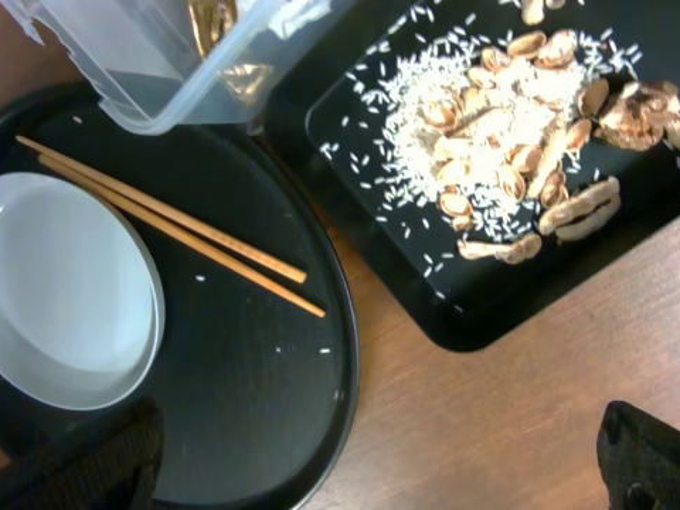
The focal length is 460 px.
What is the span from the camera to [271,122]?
0.935 ft

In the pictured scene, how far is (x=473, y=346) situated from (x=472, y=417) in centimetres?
7.8

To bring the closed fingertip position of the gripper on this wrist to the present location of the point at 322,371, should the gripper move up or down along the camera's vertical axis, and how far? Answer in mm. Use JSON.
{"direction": "down", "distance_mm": 49}

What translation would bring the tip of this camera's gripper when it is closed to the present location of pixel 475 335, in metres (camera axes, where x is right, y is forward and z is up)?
(0.074, 0.177, -0.014)

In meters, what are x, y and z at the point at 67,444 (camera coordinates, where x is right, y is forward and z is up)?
(-0.042, 0.074, -0.029)

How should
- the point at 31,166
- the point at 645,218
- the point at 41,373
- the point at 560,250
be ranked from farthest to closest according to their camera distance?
the point at 41,373 > the point at 31,166 > the point at 560,250 > the point at 645,218

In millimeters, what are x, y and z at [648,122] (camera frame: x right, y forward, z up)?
(158, 222, 68)

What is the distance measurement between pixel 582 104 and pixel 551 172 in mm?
40

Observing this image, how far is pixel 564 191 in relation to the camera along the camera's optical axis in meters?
0.25

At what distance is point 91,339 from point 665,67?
0.44 meters

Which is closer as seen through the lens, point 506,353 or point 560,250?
point 560,250

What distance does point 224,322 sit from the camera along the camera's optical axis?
13.67 inches

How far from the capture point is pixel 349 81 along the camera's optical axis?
281 millimetres

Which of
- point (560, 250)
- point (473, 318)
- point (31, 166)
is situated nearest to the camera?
point (560, 250)

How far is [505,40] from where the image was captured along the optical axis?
0.816 ft

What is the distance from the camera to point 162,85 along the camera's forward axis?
24.4 cm

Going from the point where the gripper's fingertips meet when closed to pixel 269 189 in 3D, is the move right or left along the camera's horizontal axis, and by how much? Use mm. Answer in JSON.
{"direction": "left", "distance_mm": 54}

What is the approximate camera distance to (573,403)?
286 mm

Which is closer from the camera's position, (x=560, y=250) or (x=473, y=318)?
(x=560, y=250)

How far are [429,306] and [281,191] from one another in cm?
12.3

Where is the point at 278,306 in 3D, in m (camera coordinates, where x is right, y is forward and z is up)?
(-0.043, 0.330, -0.037)

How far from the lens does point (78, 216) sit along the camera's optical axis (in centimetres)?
36.4

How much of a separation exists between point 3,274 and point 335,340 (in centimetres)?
28.6

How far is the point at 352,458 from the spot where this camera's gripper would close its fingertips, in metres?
0.28

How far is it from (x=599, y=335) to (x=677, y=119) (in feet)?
0.43

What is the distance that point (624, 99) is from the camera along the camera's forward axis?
0.728 ft

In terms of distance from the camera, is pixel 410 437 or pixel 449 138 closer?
pixel 449 138
